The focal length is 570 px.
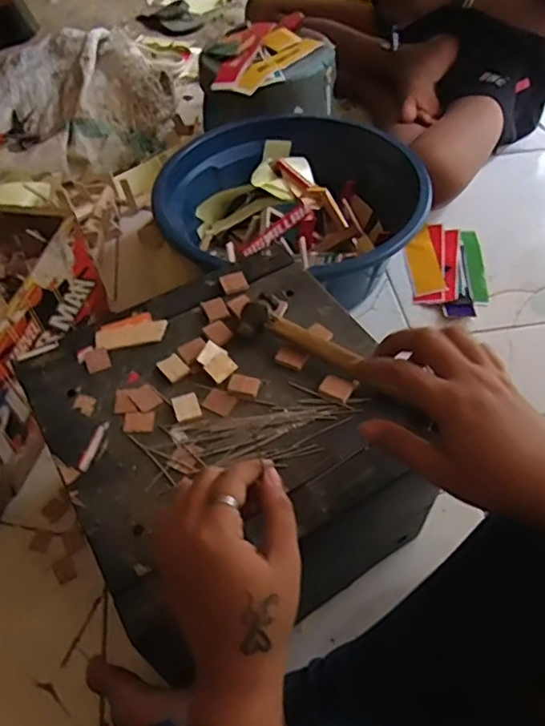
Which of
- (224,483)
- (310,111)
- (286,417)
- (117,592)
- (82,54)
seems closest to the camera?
(224,483)

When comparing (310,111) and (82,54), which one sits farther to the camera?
(82,54)

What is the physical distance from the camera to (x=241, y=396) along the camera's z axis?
0.468 metres

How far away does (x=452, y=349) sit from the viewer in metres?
0.351

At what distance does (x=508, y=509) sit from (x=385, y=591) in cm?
27.3

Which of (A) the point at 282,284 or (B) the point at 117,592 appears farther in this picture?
(A) the point at 282,284

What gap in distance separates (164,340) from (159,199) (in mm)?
315

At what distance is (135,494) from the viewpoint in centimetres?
41.9

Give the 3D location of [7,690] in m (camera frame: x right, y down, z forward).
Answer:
(-0.242, 0.299, 0.524)

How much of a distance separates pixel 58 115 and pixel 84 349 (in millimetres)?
780

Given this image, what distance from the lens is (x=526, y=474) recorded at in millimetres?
324

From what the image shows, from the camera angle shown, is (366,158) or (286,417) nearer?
(286,417)

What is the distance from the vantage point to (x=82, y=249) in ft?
2.358

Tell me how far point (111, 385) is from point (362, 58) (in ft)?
3.022

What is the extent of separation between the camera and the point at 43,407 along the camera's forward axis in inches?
18.49

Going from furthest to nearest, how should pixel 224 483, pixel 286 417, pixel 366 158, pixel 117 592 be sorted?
pixel 366 158 → pixel 286 417 → pixel 117 592 → pixel 224 483

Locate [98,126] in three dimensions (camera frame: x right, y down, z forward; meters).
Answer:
(-0.308, -0.418, 1.013)

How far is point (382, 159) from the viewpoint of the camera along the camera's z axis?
83.4 centimetres

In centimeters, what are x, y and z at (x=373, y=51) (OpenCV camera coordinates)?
(19.0, -58.3, 107.4)

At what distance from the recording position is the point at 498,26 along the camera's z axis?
98.7cm

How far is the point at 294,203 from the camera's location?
32.47 inches

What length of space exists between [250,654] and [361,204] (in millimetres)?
729

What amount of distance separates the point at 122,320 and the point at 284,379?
0.166m
